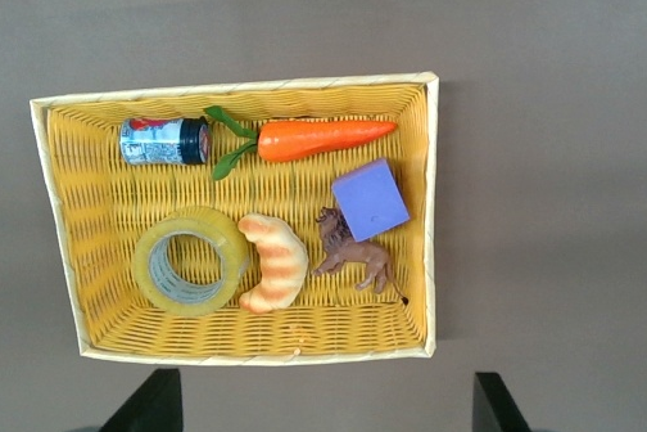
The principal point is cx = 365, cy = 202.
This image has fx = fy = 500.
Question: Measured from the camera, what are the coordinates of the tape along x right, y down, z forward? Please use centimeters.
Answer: -19.8, 10.4, 54.2

